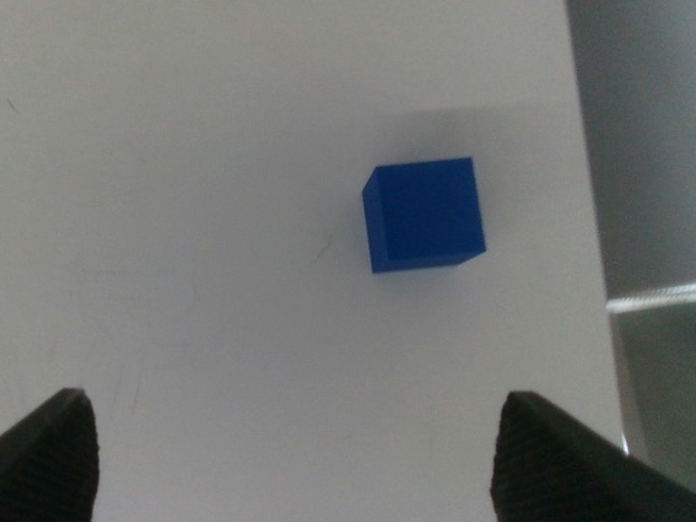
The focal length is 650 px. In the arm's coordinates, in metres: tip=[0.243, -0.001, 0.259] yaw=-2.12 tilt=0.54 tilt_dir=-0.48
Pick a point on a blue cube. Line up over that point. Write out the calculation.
Blue cube: at (424, 213)
Going straight down, the gripper lands at: (293, 399)
Offset right in the image ≈ 0.064 m
Offset up in the image ≈ 0.091 m
Image right, in the arm's axes = (cos(yaw), sin(yaw)) = (cos(-2.12), sin(-2.12)) = (-0.522, -0.853)
Image up, in the arm's axes = (-sin(yaw), cos(yaw)) = (0.853, -0.522)
Move = offset right × image right + offset up × image up = 0.064 × (-0.522, -0.853) + 0.091 × (0.853, -0.522) = (0.044, -0.102) m
Goal = tip + move = (0.243, -0.001) + (0.044, -0.102) = (0.287, -0.103) m
Length of the move = √(0.044² + (-0.102)²) = 0.111 m
Lined up already (within 0.02 m)? 0.111 ≥ 0.02, so no
